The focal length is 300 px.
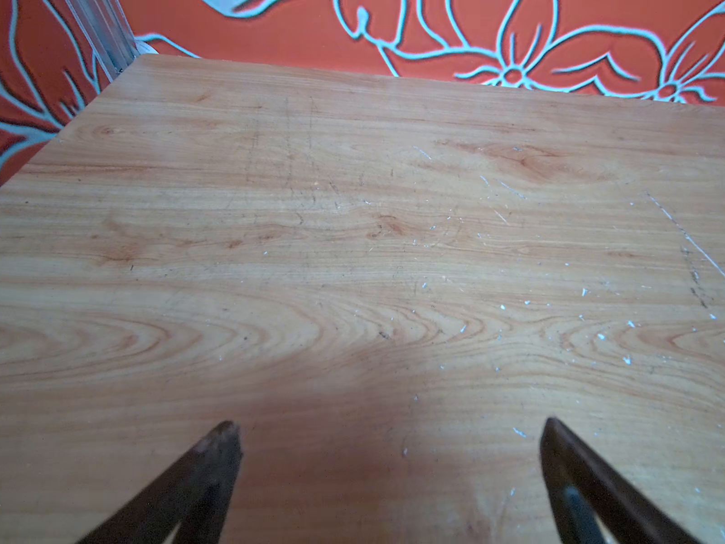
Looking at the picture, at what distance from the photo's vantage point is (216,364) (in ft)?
0.57

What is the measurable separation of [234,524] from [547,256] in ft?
0.79

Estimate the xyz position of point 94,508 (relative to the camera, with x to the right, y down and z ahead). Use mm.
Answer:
(-111, 93, 141)

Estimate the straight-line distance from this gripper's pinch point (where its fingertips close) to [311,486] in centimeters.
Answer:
7.1

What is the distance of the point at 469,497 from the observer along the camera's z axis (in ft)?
0.47

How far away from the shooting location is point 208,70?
36.4 cm

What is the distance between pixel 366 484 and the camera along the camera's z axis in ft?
0.47

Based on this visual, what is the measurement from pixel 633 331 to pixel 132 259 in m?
0.33

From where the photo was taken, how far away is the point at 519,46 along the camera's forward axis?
0.37m

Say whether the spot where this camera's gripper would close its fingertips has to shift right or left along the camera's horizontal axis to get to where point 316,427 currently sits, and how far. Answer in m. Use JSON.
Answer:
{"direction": "left", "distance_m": 0.029}

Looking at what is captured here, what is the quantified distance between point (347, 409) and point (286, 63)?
1.368 feet

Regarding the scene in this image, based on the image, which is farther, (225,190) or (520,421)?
(225,190)

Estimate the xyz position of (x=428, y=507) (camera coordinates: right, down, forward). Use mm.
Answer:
(31, 100, 139)

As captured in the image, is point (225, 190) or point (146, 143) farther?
point (146, 143)

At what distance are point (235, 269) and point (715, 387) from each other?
30.7 centimetres

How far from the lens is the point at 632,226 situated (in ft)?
0.80

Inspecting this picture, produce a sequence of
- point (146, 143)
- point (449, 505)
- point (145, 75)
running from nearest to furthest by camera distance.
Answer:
point (449, 505), point (146, 143), point (145, 75)

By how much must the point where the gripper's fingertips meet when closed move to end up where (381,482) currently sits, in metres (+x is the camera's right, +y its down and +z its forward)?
(0.003, 0.044, 0.050)

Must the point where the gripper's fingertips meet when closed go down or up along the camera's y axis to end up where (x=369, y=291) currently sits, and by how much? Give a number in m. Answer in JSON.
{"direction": "up", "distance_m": 0.036}

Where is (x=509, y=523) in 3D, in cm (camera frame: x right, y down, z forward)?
(6.7, 10.6, 13.6)

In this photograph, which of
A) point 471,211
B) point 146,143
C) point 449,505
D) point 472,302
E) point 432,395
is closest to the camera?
point 449,505

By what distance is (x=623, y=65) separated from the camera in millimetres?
380

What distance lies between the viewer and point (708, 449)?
0.15 m

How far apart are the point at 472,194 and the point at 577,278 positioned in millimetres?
103

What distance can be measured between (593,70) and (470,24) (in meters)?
0.19

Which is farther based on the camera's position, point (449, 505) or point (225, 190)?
point (225, 190)

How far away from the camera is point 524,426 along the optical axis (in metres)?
0.16
